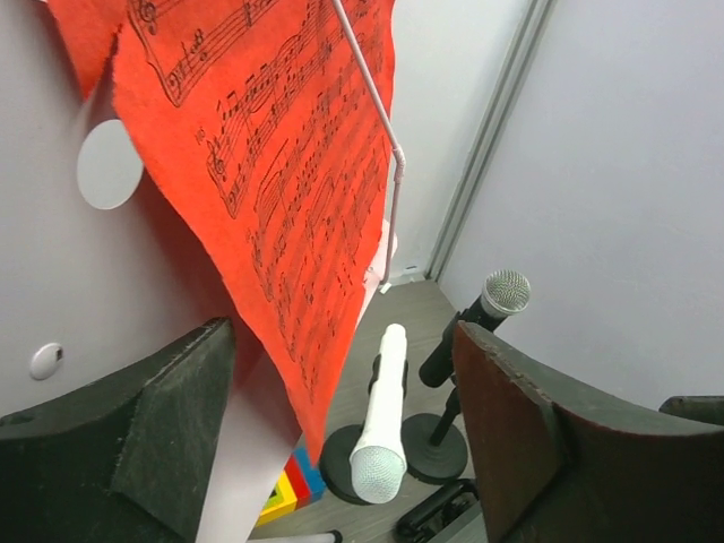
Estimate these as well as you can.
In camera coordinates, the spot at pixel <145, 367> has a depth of 0.104 m.
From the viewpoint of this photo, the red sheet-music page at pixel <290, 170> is 0.174 m away.
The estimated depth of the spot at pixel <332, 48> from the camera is 0.193 m.
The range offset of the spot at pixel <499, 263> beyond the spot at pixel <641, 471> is 0.842 m.
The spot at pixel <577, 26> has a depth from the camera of 0.694 m.
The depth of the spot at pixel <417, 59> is 0.707 m.
